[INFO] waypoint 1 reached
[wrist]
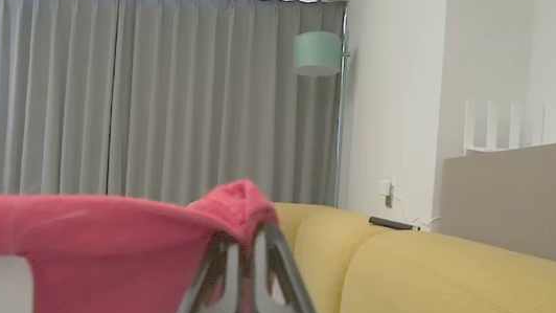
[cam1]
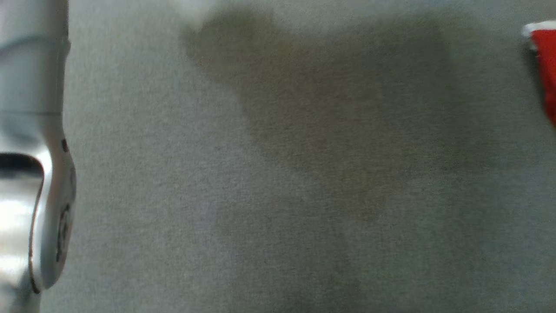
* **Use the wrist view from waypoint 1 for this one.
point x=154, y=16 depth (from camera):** 3.59 m
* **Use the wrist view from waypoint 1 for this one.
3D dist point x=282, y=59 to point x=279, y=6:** 0.36 m
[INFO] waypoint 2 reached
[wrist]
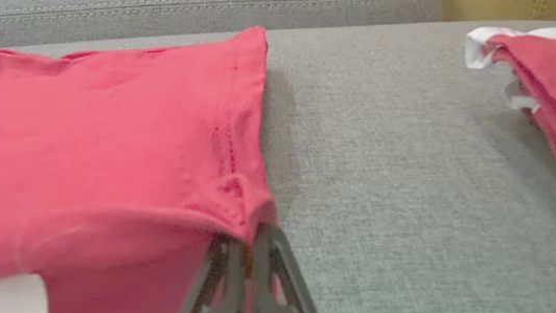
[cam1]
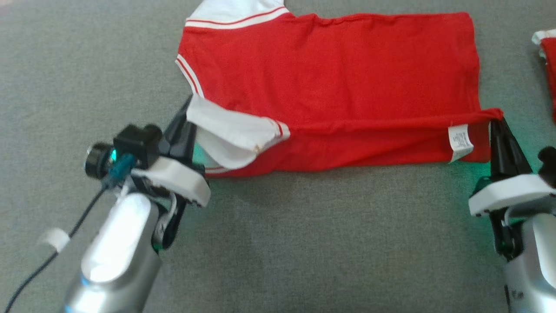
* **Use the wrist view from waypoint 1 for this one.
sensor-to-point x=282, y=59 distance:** 3.61 m
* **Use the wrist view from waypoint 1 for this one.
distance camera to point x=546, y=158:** 1.04 m
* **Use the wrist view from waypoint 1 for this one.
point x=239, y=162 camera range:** 3.55 m
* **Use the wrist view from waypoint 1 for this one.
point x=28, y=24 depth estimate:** 3.54 m
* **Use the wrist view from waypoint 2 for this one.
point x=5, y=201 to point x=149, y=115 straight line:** 0.06 m
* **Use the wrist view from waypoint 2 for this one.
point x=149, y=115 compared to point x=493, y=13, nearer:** Point x=149, y=115
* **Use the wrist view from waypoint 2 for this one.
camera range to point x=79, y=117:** 0.21 m
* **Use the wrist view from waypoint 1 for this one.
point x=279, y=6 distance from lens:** 3.64 m
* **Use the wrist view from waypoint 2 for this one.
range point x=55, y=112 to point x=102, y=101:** 0.02 m
